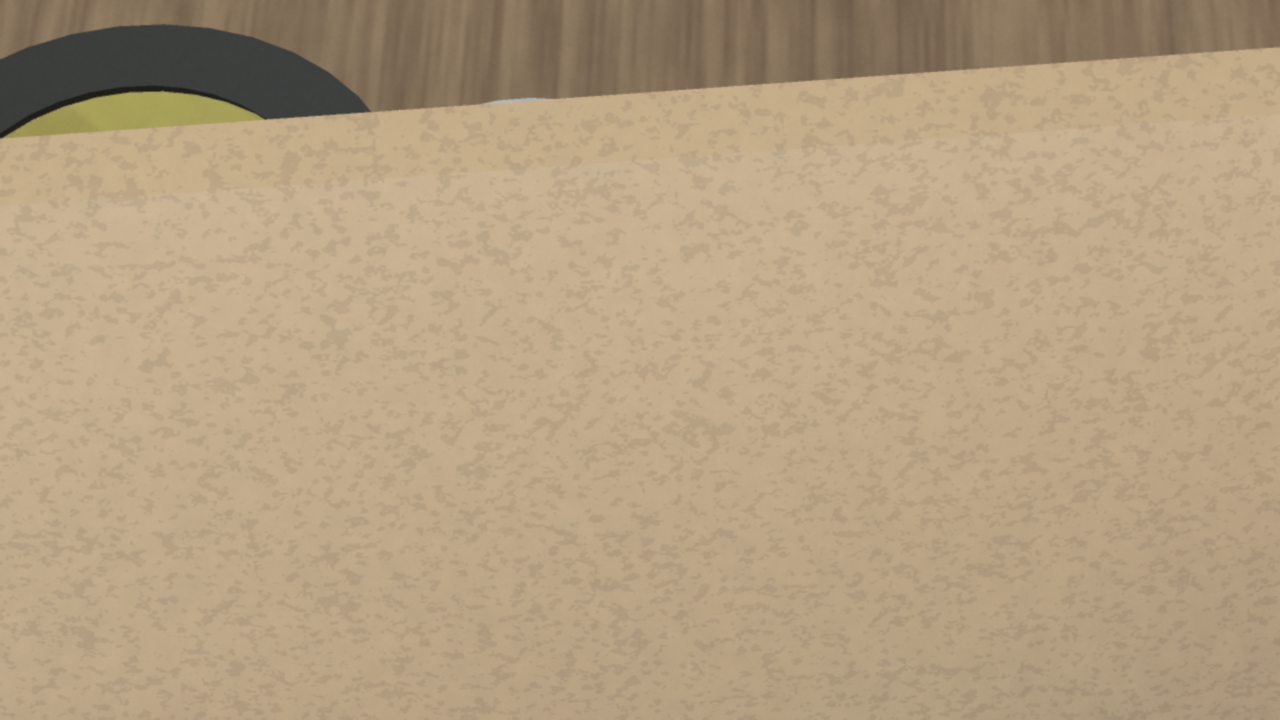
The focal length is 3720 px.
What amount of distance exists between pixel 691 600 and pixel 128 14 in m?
0.304

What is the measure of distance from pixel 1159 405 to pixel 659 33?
0.965 feet

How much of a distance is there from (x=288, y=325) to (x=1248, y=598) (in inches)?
6.76

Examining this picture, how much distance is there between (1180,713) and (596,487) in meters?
0.123

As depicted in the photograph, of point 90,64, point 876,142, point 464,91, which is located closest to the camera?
point 876,142

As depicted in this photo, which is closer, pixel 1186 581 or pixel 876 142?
pixel 876 142

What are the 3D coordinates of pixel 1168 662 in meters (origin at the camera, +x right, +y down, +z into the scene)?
(0.088, 0.050, 0.619)

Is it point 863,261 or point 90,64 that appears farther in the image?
point 90,64

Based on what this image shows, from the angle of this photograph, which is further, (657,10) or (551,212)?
(657,10)

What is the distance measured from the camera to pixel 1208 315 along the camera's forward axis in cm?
55.0

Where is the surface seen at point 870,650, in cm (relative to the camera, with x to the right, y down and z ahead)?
(3.8, 4.8, 61.0)

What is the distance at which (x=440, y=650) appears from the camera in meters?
0.600

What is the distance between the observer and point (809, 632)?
0.605 meters

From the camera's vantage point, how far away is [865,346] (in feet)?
1.803

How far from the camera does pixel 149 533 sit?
57.1cm

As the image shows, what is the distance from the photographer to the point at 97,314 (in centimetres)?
53.1

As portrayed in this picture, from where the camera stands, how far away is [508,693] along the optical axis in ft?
2.005

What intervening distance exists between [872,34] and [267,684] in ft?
0.946

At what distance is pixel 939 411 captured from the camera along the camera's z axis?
1.847 ft

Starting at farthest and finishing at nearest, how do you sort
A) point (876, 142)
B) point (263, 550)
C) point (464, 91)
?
point (464, 91), point (263, 550), point (876, 142)

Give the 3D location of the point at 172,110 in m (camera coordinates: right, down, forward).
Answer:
(-0.077, -0.041, 0.616)

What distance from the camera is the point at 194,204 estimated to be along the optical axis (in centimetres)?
51.5

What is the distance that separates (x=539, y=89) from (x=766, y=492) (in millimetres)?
269
